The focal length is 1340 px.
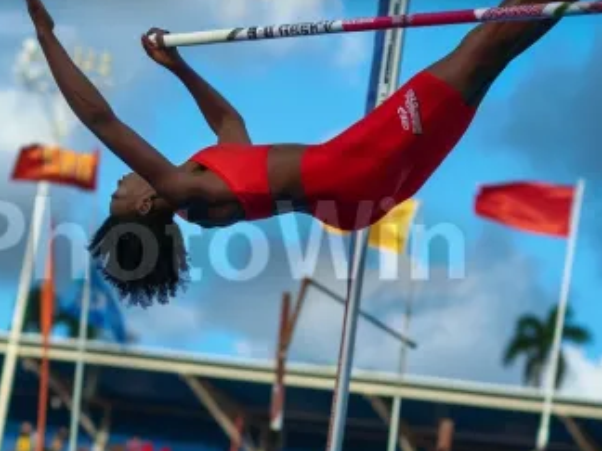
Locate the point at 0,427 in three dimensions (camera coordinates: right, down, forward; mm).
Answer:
(-6136, 4147, 27123)

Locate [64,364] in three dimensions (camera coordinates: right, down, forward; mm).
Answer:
(-4930, 2903, 27698)

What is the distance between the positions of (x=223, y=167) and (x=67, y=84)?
712 mm

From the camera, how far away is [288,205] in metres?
5.03

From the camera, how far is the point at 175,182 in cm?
485

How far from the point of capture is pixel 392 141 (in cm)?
498

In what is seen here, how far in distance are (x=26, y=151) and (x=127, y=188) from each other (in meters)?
21.1

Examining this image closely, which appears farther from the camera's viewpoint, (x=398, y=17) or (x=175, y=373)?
(x=175, y=373)

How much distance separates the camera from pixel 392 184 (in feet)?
16.6

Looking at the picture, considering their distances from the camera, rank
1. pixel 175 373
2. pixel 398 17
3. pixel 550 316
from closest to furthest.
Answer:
pixel 398 17 → pixel 175 373 → pixel 550 316

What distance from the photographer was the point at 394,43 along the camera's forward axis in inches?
293

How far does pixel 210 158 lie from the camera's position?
195 inches

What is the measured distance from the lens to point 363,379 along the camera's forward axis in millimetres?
26053

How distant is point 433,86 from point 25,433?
25871 millimetres

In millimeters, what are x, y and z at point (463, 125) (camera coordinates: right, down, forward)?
(613, -379, 5128)

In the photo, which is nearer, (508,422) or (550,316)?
(508,422)

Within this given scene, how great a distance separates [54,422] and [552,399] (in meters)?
11.5

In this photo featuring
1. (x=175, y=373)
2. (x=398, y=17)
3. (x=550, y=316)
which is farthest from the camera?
(x=550, y=316)

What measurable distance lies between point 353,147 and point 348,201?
214 millimetres

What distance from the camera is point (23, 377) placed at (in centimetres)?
3022

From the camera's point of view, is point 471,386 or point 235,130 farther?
point 471,386

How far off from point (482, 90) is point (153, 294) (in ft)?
4.93

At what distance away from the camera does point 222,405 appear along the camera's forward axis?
1124 inches
